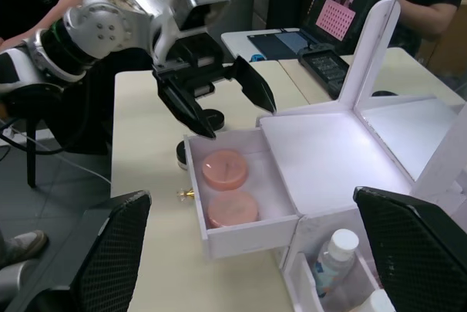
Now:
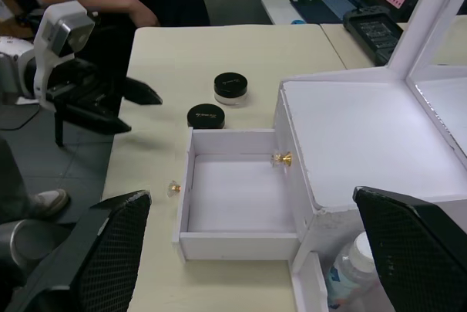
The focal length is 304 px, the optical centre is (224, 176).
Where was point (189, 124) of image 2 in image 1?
[179, 157]
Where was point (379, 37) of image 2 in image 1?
[329, 70]
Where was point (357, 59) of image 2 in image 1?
[314, 90]
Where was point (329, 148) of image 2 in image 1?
[303, 169]
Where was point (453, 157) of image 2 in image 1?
[394, 168]
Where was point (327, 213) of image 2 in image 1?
[308, 219]
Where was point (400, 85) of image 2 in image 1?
[349, 114]
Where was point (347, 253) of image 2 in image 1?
[327, 248]
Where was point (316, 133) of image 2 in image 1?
[291, 158]
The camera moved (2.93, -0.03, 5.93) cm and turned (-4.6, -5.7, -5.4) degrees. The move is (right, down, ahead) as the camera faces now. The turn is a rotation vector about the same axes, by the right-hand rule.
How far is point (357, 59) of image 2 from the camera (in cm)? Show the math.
In image 1: (314, 90)
Lens distortion: small
Without the rotation = (314, 90) rotated by (4.6, 5.7, 5.4) degrees = (360, 70)
Disparity in y = 70 - 59 = 11 px
Pixels from centre = 70 - 176 = -106 px
Depth = (focal length × move down - pixels from centre × move ahead) / disparity = (304 × (-0.03) - (-106) × 5.93) / 11 = (-9.12 - (-628.58)) / 11 = 619.46 / 11 = 56.3 cm
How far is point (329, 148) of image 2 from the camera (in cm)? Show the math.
In image 1: (303, 169)
Lens distortion: small
Without the rotation = (303, 169) rotated by (4.6, 5.7, 5.4) degrees = (338, 153)
Disparity in x = 338 - 329 = 9 px, too small to triangulate
Estimated depth ≈ 25.1 cm
